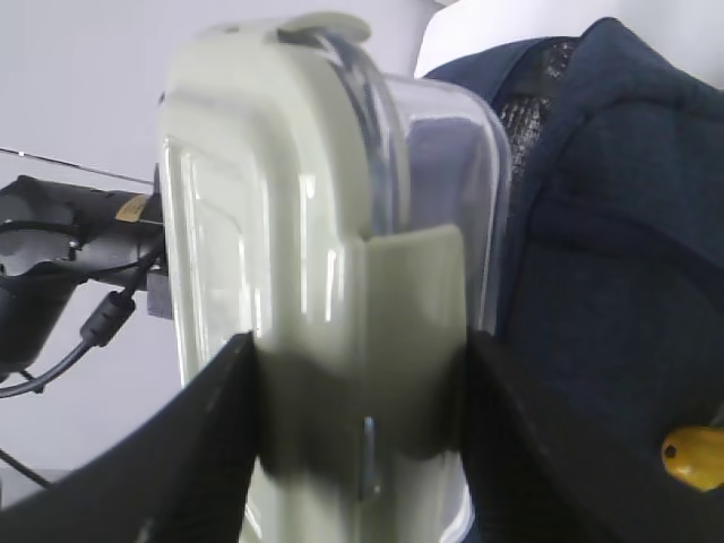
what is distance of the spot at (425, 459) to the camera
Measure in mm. The spot at (425, 459) sits about 105 mm away.
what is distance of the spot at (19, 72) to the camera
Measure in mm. The spot at (19, 72) sits about 662 mm away.
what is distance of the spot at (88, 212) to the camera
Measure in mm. The spot at (88, 212) sits about 319 mm away.
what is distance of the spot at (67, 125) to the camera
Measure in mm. The spot at (67, 125) sits about 689 mm away.
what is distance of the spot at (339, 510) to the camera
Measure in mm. The spot at (339, 510) sits about 101 mm away.
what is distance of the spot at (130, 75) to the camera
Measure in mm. The spot at (130, 75) sits about 691 mm away.
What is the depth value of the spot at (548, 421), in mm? 82 mm from the camera.
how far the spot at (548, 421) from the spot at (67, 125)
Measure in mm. I get 746 mm.
